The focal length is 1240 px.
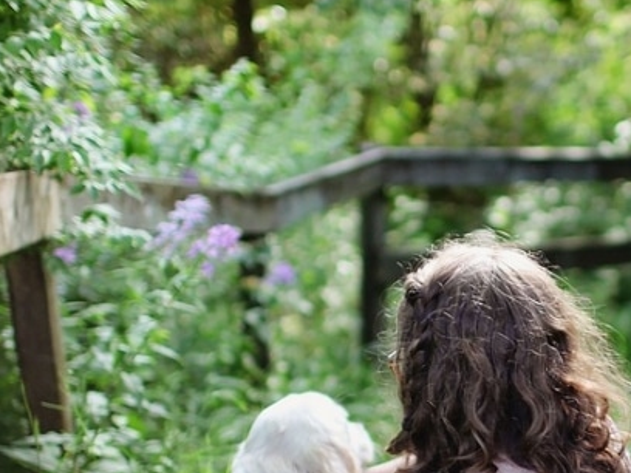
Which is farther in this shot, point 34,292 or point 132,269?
point 132,269

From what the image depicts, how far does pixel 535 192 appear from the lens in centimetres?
812

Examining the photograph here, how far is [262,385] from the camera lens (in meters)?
4.62

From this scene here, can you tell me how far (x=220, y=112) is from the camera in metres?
4.80

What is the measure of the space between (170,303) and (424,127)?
20.2ft

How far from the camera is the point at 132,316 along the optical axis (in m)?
3.53

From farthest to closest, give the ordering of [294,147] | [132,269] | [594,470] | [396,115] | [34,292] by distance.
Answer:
[396,115], [294,147], [132,269], [34,292], [594,470]

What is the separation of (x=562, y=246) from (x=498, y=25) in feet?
9.60

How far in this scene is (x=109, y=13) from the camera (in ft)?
9.78

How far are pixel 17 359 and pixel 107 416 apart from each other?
41 cm

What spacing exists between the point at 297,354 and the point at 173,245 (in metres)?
1.78

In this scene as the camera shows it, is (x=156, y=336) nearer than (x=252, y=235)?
Yes

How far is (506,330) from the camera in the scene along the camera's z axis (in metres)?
2.09

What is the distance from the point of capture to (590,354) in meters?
2.20

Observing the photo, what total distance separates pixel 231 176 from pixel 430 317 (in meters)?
2.92

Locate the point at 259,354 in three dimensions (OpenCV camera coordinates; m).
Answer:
(-0.21, 0.45, 4.76)

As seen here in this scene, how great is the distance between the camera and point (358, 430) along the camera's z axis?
2452 millimetres

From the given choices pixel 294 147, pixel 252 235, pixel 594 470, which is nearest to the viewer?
pixel 594 470

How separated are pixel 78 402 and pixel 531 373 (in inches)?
59.1

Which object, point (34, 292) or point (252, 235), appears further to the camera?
point (252, 235)

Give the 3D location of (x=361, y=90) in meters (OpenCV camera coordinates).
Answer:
(0.33, -1.01, 8.78)

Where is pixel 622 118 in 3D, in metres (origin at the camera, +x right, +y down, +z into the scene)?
(2.21, -0.86, 8.88)

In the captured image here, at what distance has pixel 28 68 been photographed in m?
2.91
